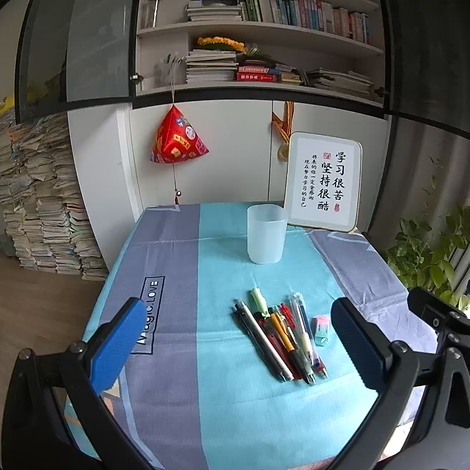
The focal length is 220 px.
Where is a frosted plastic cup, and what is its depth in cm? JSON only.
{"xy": [268, 230], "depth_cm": 37.7}
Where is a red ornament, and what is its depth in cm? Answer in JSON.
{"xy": [177, 142], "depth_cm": 59.7}
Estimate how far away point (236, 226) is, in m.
0.535
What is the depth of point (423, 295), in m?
0.103
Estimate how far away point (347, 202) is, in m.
0.502
